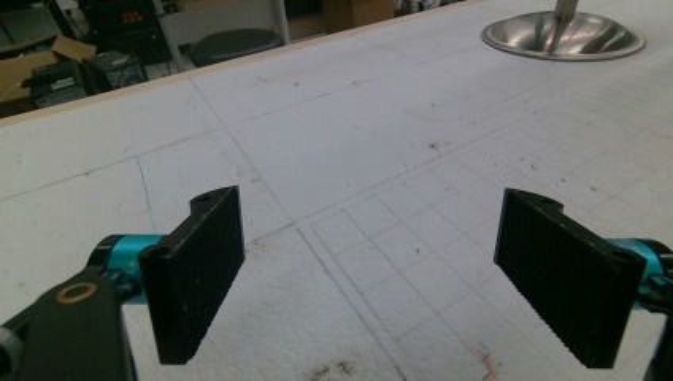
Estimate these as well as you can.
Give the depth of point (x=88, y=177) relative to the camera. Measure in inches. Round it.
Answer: 9
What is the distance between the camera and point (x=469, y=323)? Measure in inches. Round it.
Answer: 5
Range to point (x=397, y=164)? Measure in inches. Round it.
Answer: 8
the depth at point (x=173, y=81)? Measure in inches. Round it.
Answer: 14
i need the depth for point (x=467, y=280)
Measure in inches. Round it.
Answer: 6
